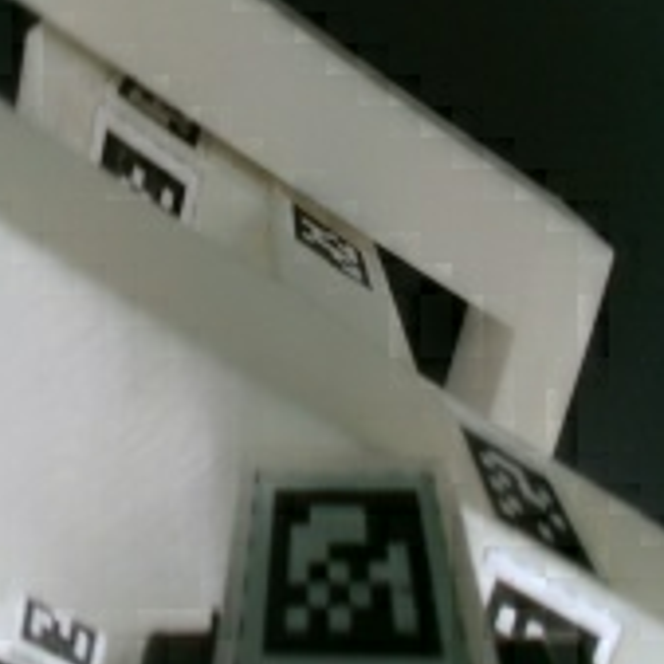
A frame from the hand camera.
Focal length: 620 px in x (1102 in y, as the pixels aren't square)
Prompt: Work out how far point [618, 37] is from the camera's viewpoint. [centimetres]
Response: 18.4 cm.

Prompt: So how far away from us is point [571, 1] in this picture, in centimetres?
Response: 18.1 cm from the camera.

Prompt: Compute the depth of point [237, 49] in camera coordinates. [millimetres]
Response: I'd say 148 mm.

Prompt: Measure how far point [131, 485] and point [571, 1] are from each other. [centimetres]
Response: I get 14.7 cm.

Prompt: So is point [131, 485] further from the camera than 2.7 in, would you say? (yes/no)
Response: yes

